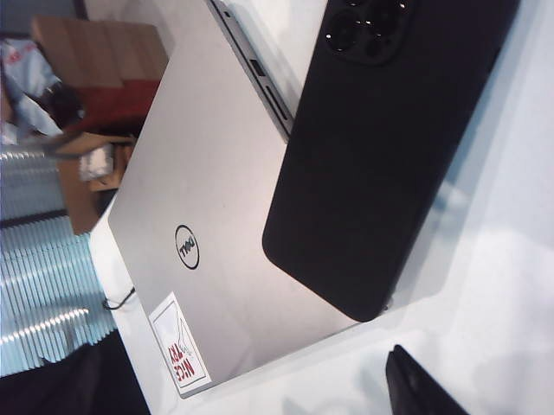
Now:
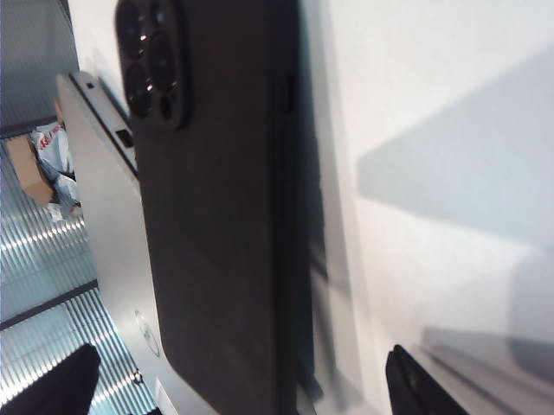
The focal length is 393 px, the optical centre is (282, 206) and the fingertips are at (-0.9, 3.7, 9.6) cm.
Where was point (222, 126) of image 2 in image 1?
[426, 71]
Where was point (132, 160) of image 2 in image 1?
[264, 86]
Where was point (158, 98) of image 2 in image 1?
[367, 40]
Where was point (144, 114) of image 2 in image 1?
[344, 48]
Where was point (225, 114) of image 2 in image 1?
[433, 64]
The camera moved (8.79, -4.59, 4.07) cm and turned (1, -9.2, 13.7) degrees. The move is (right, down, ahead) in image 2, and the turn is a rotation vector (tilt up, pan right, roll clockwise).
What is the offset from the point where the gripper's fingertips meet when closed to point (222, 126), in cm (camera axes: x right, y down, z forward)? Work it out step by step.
Same point in image 1: (426, 71)
Lens distortion: small
Corrected for the turn = (426, 71) rotated by (-1, 9.2, -13.7) degrees = (462, 30)
Parallax in x = 462 - 222 = 240 px
Pixels from centre = 462 - 282 = 180 px
Depth = (focal length * move right - pixels from centre * move ahead) / parallax = (393 * 8.79 - 180 * 4.07) / 240 = (3454.47 - 732.6) / 240 = 2721.87 / 240 = 11.3 cm
Right of the camera = (x - centre x) * depth / focal length = (222 - 282) * 11.3 / 393 = -1.7 cm
Down from the camera = (y - centre y) * depth / focal length = (126 - 206) * 11.3 / 393 = -2.3 cm
From the fingertips = (right, down, depth) - fingertips = (-1.7, -2.3, 11.3) - (-0.9, 3.7, 9.6) = (-0.8, -6.0, 1.7) cm
If I closed now, would that point be between the fingertips? no
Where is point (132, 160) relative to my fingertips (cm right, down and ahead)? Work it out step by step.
Same point in image 1: (264, 86)
Lens distortion: small
Corrected for the turn = (264, 86) rotated by (-1, 9.2, -13.7) degrees = (300, 94)
Parallax in x = 300 - 132 = 168 px
Pixels from centre = 300 - 282 = 18 px
Depth = (focal length * move right - pixels from centre * move ahead) / parallax = (393 * 8.79 - 18 * 4.07) / 168 = (3454.47 - 73.26) / 168 = 3381.21 / 168 = 20.1 cm
Right of the camera = (x - centre x) * depth / focal length = (132 - 282) * 20.1 / 393 = -7.7 cm
Down from the camera = (y - centre y) * depth / focal length = (160 - 206) * 20.1 / 393 = -2.4 cm
From the fingertips = (right, down, depth) - fingertips = (-7.7, -2.4, 20.1) - (-0.9, 3.7, 9.6) = (-6.8, -6.1, 10.5) cm
If I closed now, would that point be between the fingertips? no
